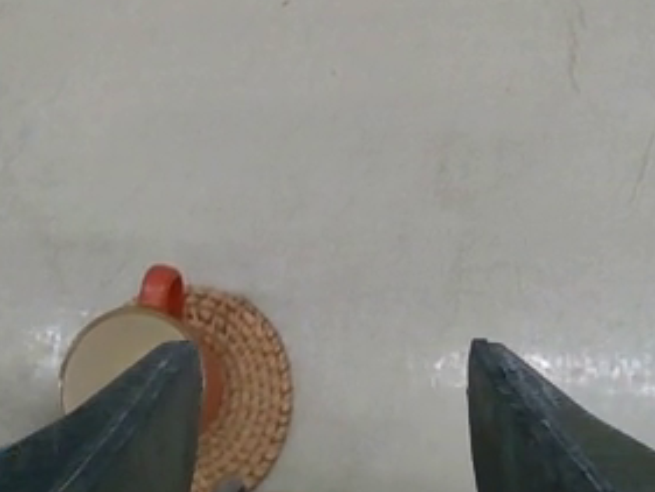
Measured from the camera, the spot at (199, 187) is 0.454 metres away.
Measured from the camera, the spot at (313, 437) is 0.416 metres away.
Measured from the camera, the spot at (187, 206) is 0.453 metres away.
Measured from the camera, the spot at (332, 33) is 0.456 metres away.
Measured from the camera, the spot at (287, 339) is 0.428 metres away.
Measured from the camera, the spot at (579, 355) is 0.398 metres away.
